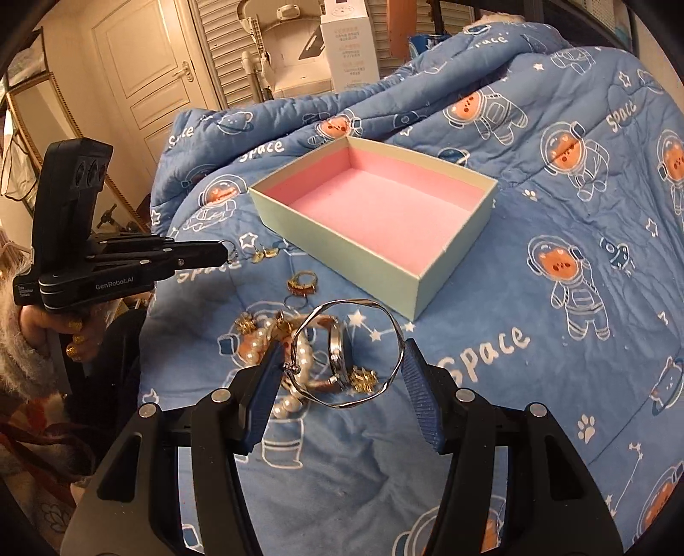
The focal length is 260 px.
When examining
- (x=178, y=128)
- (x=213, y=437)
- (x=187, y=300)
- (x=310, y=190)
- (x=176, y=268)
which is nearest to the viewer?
(x=213, y=437)

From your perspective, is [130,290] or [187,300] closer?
[130,290]

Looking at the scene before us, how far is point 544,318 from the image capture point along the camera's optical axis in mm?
156

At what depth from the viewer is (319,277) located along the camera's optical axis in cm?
22.2

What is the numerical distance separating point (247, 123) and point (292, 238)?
23.7cm

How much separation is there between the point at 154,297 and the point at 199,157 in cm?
23.5

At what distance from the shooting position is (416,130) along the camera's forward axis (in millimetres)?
327

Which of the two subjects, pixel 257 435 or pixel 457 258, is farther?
pixel 457 258

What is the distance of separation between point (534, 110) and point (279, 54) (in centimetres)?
131.0

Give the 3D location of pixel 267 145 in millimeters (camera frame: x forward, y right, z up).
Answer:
(354, -112, 199)

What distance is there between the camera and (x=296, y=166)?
277mm

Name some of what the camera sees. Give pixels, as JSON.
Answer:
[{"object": "silver bangle", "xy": [346, 308]}]

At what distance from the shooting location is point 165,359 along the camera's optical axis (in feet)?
0.59

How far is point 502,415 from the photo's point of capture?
6.4cm

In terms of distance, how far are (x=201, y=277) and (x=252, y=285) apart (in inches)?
2.46

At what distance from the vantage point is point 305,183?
11.80 inches

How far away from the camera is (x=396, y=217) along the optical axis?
0.26 m

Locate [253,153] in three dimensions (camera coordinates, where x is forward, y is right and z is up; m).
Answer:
(0.358, -0.135, 0.188)
